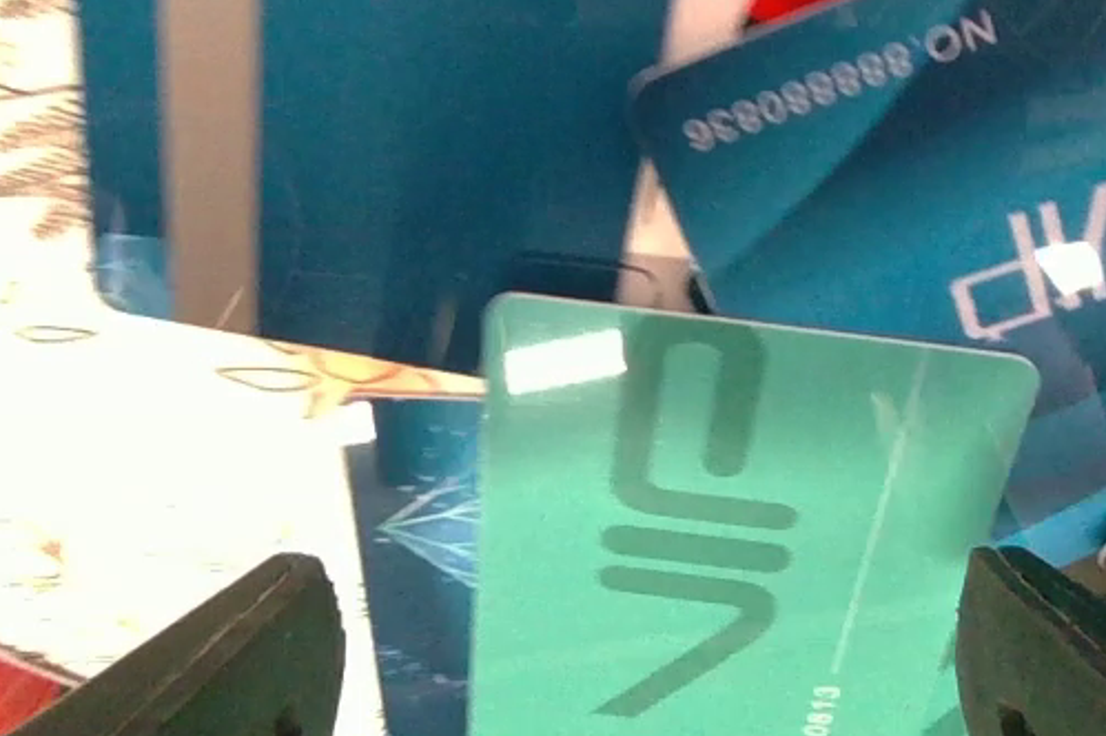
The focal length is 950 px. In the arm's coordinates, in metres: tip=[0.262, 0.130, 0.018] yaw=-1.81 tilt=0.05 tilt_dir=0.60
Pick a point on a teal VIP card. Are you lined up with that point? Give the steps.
Teal VIP card: at (743, 475)
Spot straight below the gripper: (665, 515)
Gap right in the picture ≈ 0.009 m
Gap up in the picture ≈ 0.006 m
Picture right, in the arm's axes = (cos(yaw), sin(yaw)) = (cos(-1.81), sin(-1.81)) = (-0.237, -0.972)
Picture up, in the arm's axes = (-sin(yaw), cos(yaw)) = (0.972, -0.237)
Move = gap right · picture right + gap up · picture up = 0.009 · (-0.237, -0.972) + 0.006 · (0.972, -0.237) = (0.004, -0.010) m
Target = tip + move = (0.262, 0.130) + (0.004, -0.010) = (0.266, 0.120) m
Length of the move = √(0.004² + (-0.010)²) = 0.011 m
Lined up (within 0.02 m)? 0.011 < 0.02, so yes
